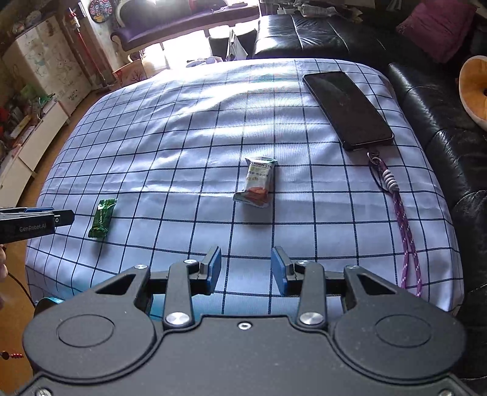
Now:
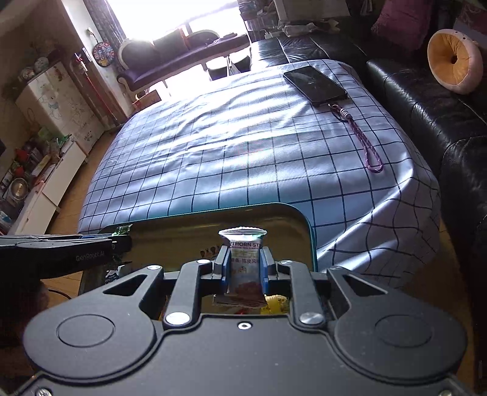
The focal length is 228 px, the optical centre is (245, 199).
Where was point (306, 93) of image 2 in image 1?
[334, 119]
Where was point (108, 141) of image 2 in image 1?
[91, 103]
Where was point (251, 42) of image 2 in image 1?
[261, 15]
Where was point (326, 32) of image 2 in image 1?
[347, 20]
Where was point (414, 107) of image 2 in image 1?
[437, 135]
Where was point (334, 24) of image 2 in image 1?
[357, 13]
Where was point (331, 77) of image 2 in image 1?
[370, 98]
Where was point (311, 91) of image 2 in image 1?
[342, 119]
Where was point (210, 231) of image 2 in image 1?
hidden
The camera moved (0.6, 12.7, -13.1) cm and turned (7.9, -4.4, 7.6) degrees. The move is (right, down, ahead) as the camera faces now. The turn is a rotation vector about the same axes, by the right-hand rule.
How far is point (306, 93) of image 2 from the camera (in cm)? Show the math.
Same point in image 1: (334, 119)
Lens distortion: too large to triangulate
Depth ≈ 39.6 cm
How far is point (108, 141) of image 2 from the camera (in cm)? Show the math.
Same point in image 1: (91, 103)
Lens distortion: too large to triangulate
Depth ≈ 223.7 cm
